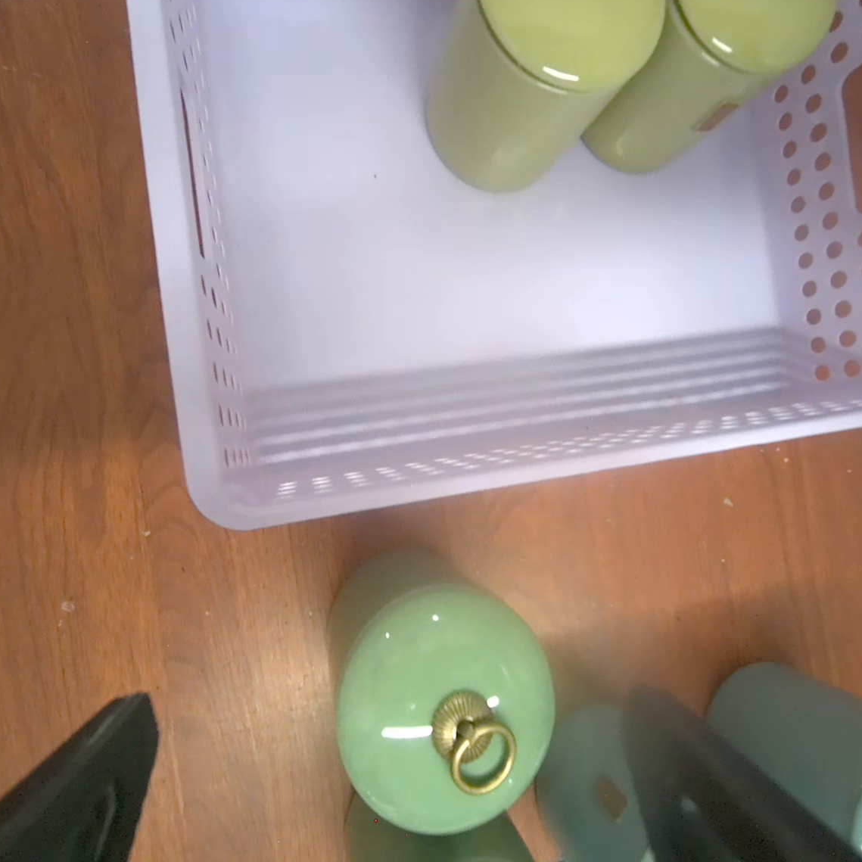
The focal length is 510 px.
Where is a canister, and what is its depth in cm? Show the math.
Position in the image: (558, 18)
Opposite edges: (449, 33), (620, 87)
Apparent size = √((620 - 449)² + (87 - 33)²) = 179 px
Actual size ≈ 7.4 cm
Distance from the camera = focal length × actual size / apparent size = 510 × 7.4 / 179 = 21.1 cm
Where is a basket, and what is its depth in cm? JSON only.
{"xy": [422, 337], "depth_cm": 26.9}
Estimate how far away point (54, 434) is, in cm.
23.8
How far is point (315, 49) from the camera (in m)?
0.266
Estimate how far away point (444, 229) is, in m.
0.273
